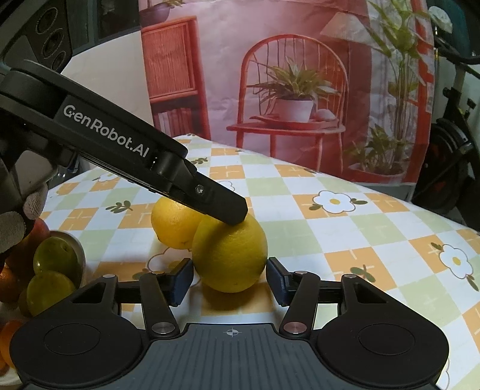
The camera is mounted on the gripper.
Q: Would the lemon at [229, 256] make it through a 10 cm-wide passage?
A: yes
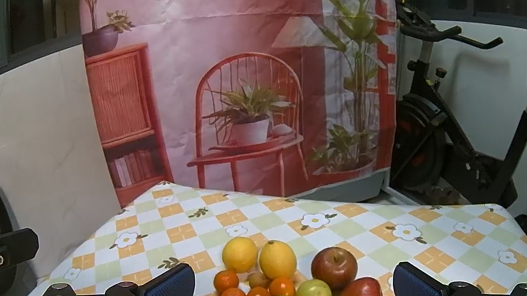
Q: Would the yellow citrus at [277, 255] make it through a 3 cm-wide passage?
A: no
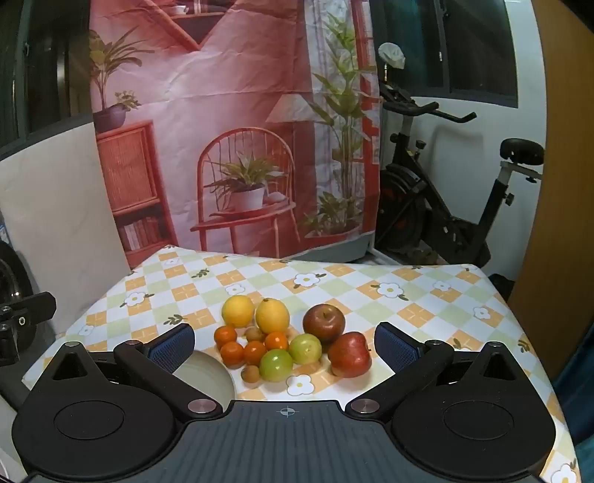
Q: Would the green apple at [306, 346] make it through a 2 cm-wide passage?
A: no
